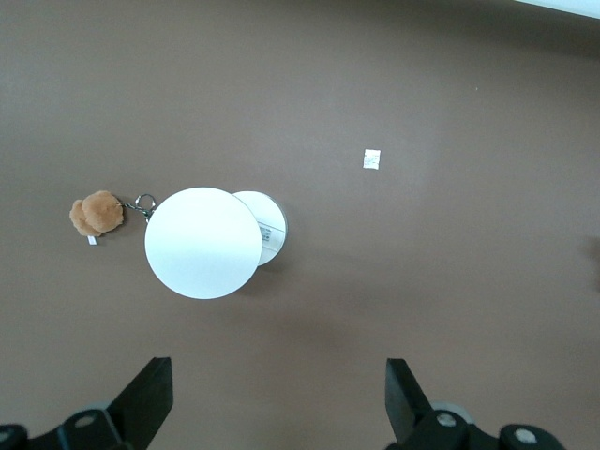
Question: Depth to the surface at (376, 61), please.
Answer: 22 in

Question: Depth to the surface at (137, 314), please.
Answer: 24 in

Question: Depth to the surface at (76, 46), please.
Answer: 22 in

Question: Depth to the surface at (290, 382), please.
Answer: 24 in

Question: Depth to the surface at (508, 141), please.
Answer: 22 in

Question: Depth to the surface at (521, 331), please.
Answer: 23 in

